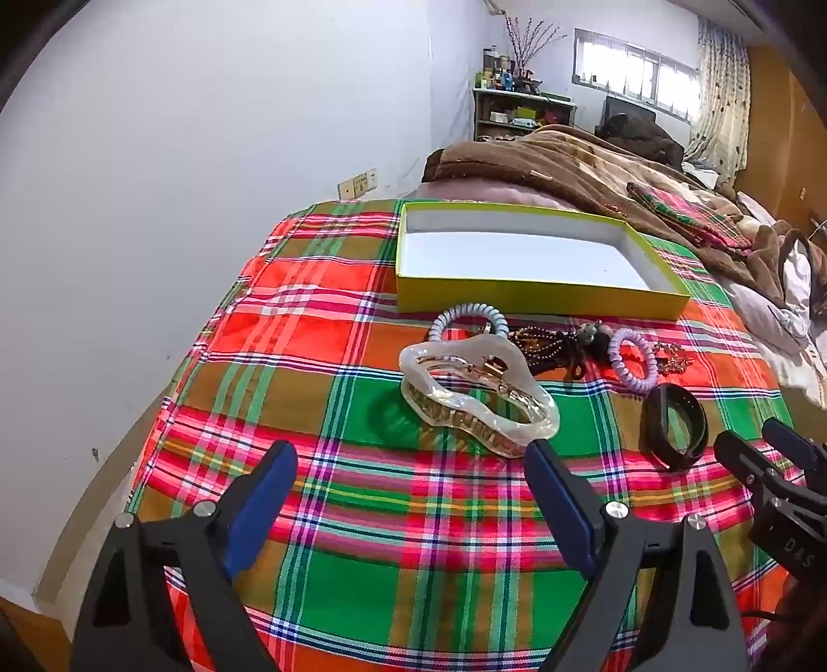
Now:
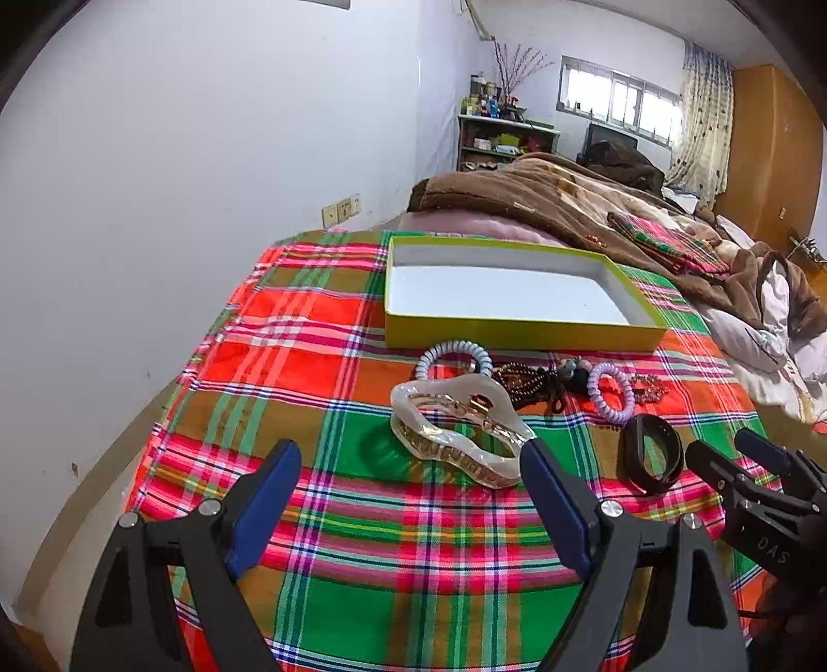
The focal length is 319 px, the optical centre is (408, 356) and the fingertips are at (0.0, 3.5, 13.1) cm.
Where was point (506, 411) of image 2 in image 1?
[522, 374]
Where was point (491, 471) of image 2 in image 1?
[505, 438]
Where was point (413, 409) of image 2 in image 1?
[423, 371]
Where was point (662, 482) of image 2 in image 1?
[686, 457]
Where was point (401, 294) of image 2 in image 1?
[414, 257]
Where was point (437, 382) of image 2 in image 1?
[449, 343]
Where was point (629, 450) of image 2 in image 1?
[652, 422]
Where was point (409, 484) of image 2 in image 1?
[419, 452]
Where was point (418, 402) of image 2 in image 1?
[429, 365]
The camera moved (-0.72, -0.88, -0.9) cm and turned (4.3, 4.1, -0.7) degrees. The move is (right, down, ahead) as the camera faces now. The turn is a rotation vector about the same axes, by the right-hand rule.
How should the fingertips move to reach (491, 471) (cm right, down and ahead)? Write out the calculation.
Same point in image 1: (505, 438)
Lens distortion: small
Without the rotation = (505, 438) rotated by (-4.3, -4.1, 0.7) degrees = (481, 463)
Shift in x = 481 − 491 = -10 px
Pixels from centre = 481 − 408 = 73 px
Depth = (focal length × move right − pixels from centre × move ahead) ÷ shift = (319 × (-0.72) − 73 × (-0.9)) ÷ (-10) = (-229.68 − (-65.7)) ÷ (-10) = -163.98 ÷ (-10) = 16.4 cm
Right of the camera ≈ 4.6 cm
Down from the camera ≈ 6.4 cm
From the fingertips = (right, down, depth) − fingertips = (4.6, 6.4, 16.4) − (0.0, 3.5, 13.1) = (4.6, 2.9, 3.3) cm
If I closed now, would that point be between the fingertips? no
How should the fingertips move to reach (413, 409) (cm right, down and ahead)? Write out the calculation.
Same point in image 1: (423, 371)
Lens distortion: small
Without the rotation = (423, 371) rotated by (-4.3, -4.1, 0.7) degrees = (400, 395)
Shift in y = 395 − 409 = -14 px
Pixels from centre = 395 − 356 = 39 px
Depth = (focal length × move down − pixels from centre × move ahead) ÷ shift = (319 × (-0.88) − 39 × (-0.9)) ÷ (-14) = (-280.72 − (-35.1)) ÷ (-14) = -245.62 ÷ (-14) = 17.5 cm
Right of the camera = (x − centre x) × depth ÷ focal length = (413 − 408) × 17.5 ÷ 319 = 0.3 cm
Down from the camera = (y − centre y) × depth ÷ focal length = (409 − 356) × 17.5 ÷ 319 = 2.9 cm
From the fingertips = (right, down, depth) − fingertips = (0.3, 2.9, 17.5) − (0.0, 3.5, 13.1) = (0.3, -0.6, 4.4) cm
If I closed now, would that point be between the fingertips? no
